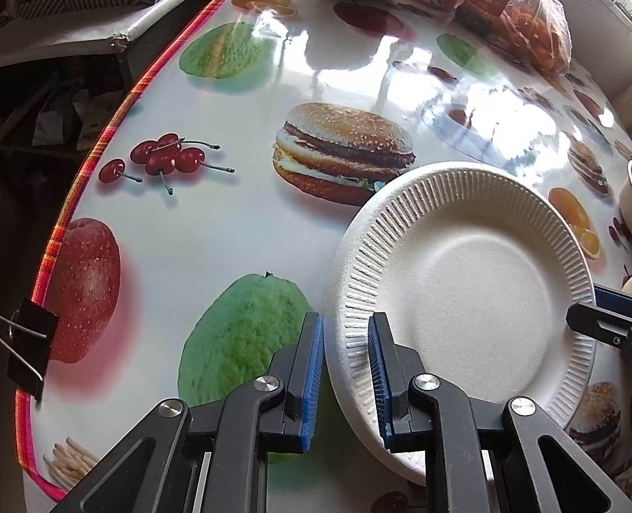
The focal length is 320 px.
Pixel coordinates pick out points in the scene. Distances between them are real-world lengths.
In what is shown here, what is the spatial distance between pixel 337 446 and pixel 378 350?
6.8 cm

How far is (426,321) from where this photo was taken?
0.465 ft

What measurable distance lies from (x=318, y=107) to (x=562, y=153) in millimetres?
272

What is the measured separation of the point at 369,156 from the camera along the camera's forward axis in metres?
0.193

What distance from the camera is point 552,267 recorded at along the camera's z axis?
15.4 centimetres

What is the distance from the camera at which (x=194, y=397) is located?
0.127 m

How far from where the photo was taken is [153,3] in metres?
0.241

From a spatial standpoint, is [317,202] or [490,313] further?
[317,202]

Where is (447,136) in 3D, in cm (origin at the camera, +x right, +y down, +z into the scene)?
(10.1, -9.3, 21.6)

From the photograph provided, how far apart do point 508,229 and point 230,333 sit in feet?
0.524

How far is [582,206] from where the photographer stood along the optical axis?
227 millimetres

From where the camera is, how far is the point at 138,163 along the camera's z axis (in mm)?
163

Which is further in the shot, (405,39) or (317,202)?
(405,39)

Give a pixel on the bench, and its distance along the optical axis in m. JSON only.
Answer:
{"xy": [222, 227], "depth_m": 0.159}

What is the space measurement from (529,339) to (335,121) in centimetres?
18.5

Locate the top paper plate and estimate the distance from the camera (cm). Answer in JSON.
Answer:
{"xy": [463, 298], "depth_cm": 14.7}

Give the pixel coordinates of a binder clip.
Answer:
(19,344)

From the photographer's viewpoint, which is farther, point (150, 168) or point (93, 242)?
point (150, 168)

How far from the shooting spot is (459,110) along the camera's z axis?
0.233 meters

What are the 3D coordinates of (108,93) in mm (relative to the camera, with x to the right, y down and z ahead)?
(-382, -283, 423)
